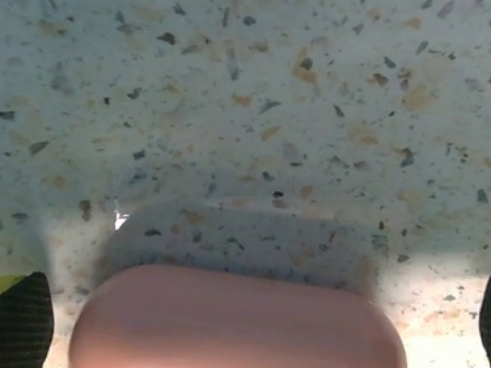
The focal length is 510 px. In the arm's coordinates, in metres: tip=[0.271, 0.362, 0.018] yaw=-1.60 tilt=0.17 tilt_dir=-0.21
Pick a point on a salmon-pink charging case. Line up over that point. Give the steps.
Salmon-pink charging case: at (174, 342)
Where the gripper would land: (264, 301)
Error right in the image ≈ -0.015 m
Error up in the image ≈ 0.002 m
Image right, in the arm's axes = (cos(yaw), sin(yaw)) = (cos(-1.60), sin(-1.60)) = (-0.029, -1.000)
Image up, in the arm's axes = (-sin(yaw), cos(yaw)) = (1.000, -0.029)
Move = error right × image right + error up × image up = -0.015 × (-0.029, -1.000) + 0.002 × (1.000, -0.029) = (0.002, 0.015) m
Goal = tip + move = (0.271, 0.362) + (0.002, 0.015) = (0.273, 0.377) m
Length of the move = √(0.002² + 0.015²) = 0.015 m
Lined up already (within 0.02 m)? 0.015 < 0.02, so yes
